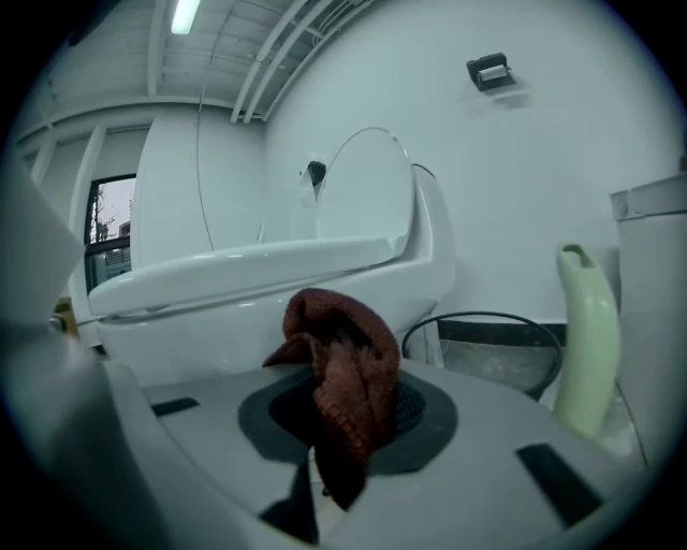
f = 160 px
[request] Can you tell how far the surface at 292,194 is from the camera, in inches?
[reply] Depth: 52.9 inches.
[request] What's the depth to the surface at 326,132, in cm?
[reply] Its depth is about 92.8 centimeters.
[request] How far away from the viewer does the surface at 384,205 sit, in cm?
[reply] It's roughly 35.7 centimeters from the lens.
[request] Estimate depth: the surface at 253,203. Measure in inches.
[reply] Around 66.6 inches.
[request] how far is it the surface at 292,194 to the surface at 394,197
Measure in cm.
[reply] Close to 129.3 centimeters.
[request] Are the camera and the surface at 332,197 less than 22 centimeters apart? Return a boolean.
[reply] False
